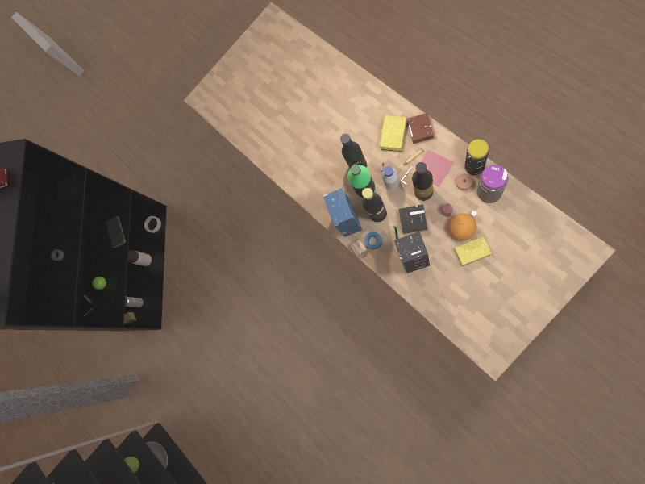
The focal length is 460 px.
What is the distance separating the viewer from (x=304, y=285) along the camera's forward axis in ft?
7.819

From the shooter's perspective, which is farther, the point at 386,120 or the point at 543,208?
the point at 386,120

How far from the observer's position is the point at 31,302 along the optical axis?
199.9cm

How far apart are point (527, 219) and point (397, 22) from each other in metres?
1.635

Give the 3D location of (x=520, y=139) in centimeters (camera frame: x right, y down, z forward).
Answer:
(97.5, -50.3, 225.6)

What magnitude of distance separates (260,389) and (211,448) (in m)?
0.392

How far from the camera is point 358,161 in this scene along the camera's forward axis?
146.0 cm

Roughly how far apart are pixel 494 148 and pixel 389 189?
1.038m

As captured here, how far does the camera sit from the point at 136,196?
8.123ft

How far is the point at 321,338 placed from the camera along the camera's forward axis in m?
2.307

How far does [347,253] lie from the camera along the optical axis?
7.739 ft

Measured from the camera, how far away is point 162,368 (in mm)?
2489

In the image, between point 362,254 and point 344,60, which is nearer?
point 362,254

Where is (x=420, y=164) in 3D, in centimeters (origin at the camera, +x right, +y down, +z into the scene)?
(27.2, -21.4, 127.3)

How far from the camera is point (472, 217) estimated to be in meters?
1.392

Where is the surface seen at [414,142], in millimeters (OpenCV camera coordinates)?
(307, -331, 1521)

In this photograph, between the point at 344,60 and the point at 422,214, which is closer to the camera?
the point at 422,214

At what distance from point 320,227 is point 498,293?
1200mm

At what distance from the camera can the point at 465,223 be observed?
4.474ft

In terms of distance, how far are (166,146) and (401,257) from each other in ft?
6.578

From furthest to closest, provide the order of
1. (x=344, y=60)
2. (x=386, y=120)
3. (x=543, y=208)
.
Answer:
(x=344, y=60) → (x=386, y=120) → (x=543, y=208)

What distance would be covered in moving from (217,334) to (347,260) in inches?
31.67

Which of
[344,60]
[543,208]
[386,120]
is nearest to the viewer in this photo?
[543,208]
